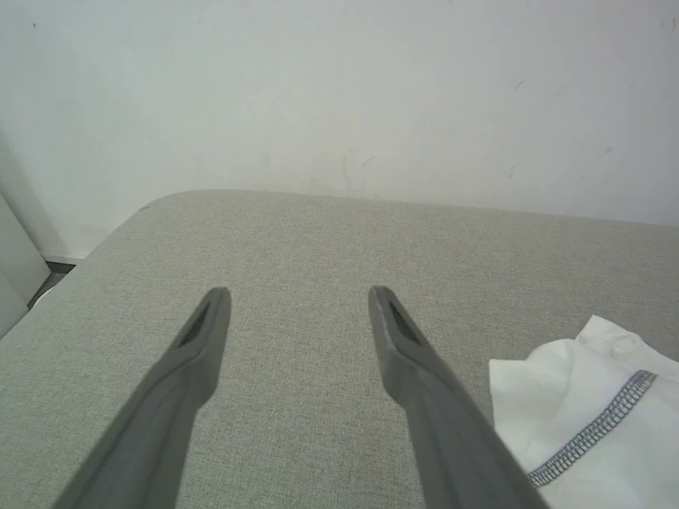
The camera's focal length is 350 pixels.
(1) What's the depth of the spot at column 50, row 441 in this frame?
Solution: It's 21.9 centimeters away.
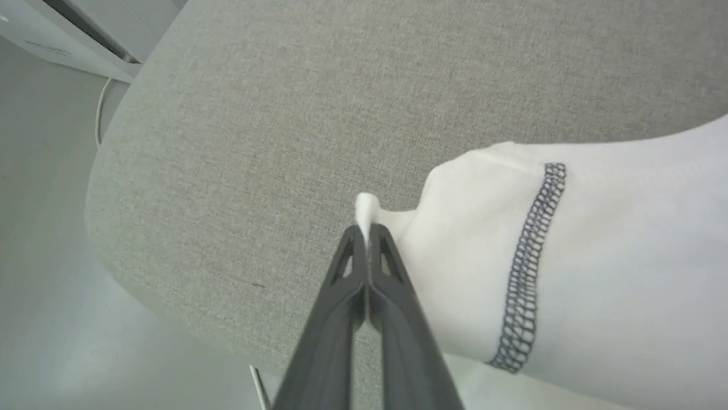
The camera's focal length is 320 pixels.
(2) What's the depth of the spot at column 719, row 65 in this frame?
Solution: It's 14.1 centimeters away.
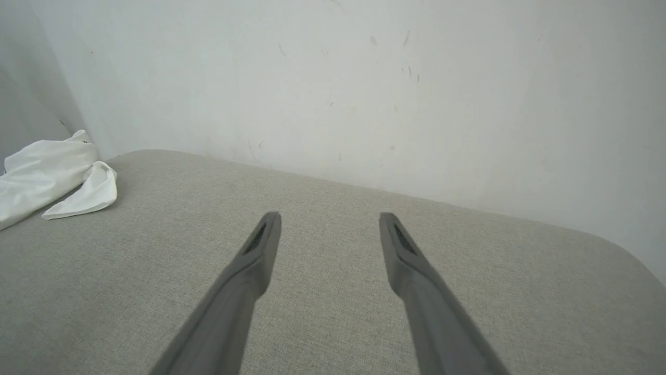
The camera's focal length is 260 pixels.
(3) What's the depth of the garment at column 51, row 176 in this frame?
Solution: It's 41.3 centimeters away.
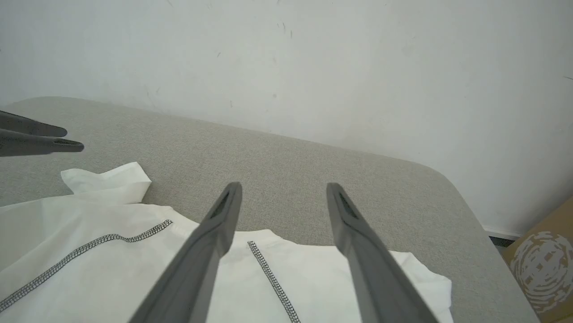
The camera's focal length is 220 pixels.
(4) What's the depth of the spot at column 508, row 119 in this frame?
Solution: It's 54.1 centimeters away.
